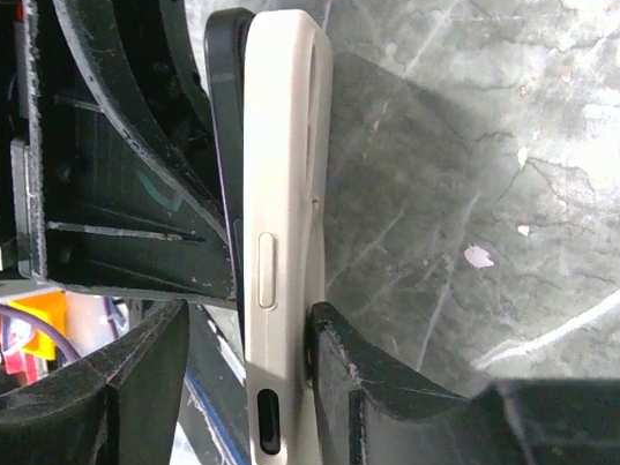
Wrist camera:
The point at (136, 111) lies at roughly 0.139 m from the camera.
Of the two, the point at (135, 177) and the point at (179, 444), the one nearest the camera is the point at (135, 177).
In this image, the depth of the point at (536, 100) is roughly 0.118 m.
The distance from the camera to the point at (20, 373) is 1.316 m.
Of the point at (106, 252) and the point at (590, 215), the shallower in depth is the point at (590, 215).
